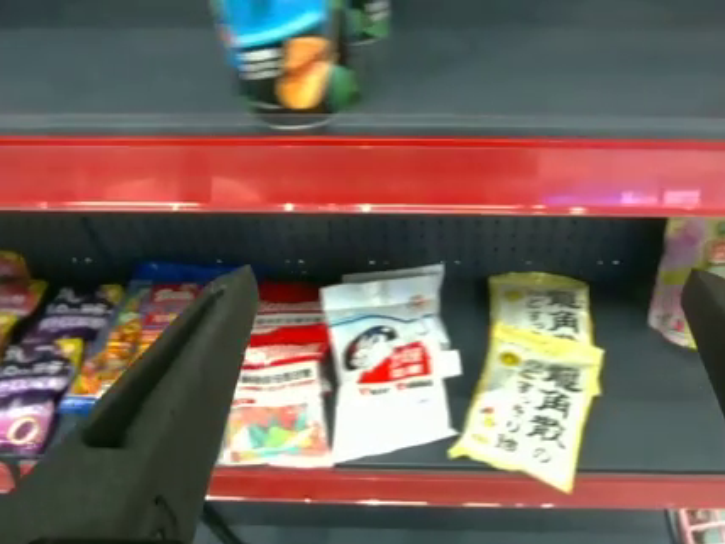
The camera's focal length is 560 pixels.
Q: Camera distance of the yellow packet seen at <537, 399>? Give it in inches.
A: 25.0 in
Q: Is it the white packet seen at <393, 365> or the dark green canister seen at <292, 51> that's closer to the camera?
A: the dark green canister
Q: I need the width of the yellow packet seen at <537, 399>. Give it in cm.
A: 12.1 cm
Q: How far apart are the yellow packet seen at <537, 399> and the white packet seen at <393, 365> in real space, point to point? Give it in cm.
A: 16.9 cm
